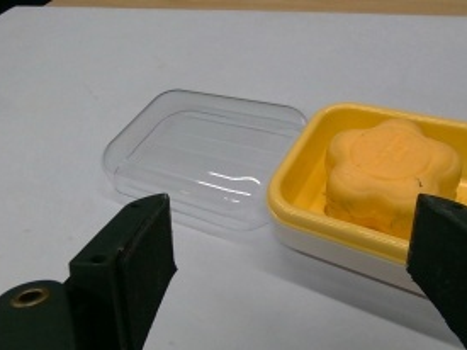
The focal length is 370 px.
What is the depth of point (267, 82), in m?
0.311
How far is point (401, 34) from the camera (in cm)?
32.5
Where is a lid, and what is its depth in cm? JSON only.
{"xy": [201, 148], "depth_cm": 27.0}
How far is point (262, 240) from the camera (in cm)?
21.0
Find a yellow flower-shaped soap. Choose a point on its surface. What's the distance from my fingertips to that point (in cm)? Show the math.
Where the fingertips would meet: pixel (288, 232), depth ≈ 11.2 cm
Yellow flower-shaped soap: pixel (388, 165), depth ≈ 16.9 cm
Forward = object depth - fingertip depth = 16.9 - 11.2 = 5.7 cm
Right of the fingertips ≈ 5.0 cm
Down from the fingertips ≈ -2.6 cm
Total distance = sqrt(forward^2 + right^2 + down^2) = sqrt(5.7^2 + 5.0^2 + (-2.6)^2) = 8.0 cm
